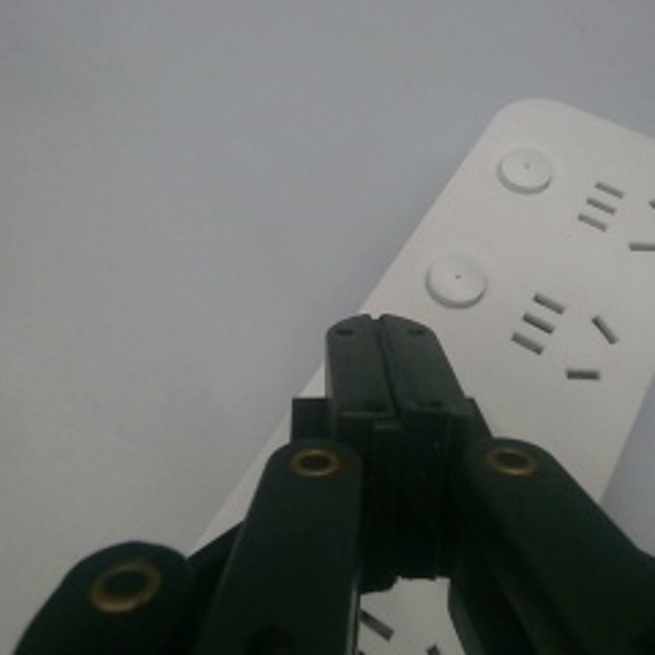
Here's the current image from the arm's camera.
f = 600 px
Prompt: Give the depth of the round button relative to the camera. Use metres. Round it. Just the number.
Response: 0.15

